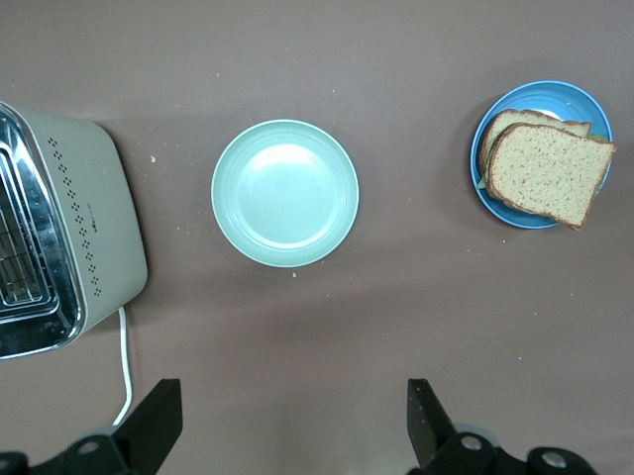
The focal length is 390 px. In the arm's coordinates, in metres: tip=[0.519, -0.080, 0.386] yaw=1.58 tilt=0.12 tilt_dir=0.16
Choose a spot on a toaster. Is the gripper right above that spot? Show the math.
Toaster: at (73, 264)
Where the gripper would land: (307, 229)
Gap right in the picture ~ -0.229 m
Gap up in the picture ~ -0.001 m
Picture right, in the arm's axes = (cos(yaw), sin(yaw)) = (cos(1.58), sin(1.58)) = (-0.009, 1.000)
Picture up, in the arm's axes = (-sin(yaw), cos(yaw)) = (-1.000, -0.009)
Move = gap right * picture right + gap up * picture up = -0.229 * (-0.009, 1.000) + (-0.001) * (-1.000, -0.009) = (0.003, -0.229) m
Target = tip + move = (0.519, -0.080) + (0.003, -0.229) = (0.522, -0.309) m
Length of the move = sqrt(0.003**2 + (-0.229)**2) = 0.229 m
Lined up (within 0.02 m)? 0.229 >= 0.02, so no
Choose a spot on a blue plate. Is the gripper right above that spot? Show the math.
Blue plate: at (284, 185)
Where the gripper would land: (307, 229)
Gap right in the picture ~ -0.030 m
Gap up in the picture ~ 0.061 m
Picture right, in the arm's axes = (cos(yaw), sin(yaw)) = (cos(1.58), sin(1.58)) = (-0.009, 1.000)
Picture up, in the arm's axes = (-sin(yaw), cos(yaw)) = (-1.000, -0.009)
Move = gap right * picture right + gap up * picture up = -0.030 * (-0.009, 1.000) + 0.061 * (-1.000, -0.009) = (-0.061, -0.031) m
Target = tip + move = (0.519, -0.080) + (-0.061, -0.031) = (0.458, -0.111) m
Length of the move = sqrt((-0.061)**2 + (-0.031)**2) = 0.068 m
Lined up (within 0.02 m)? 0.068 >= 0.02, so no
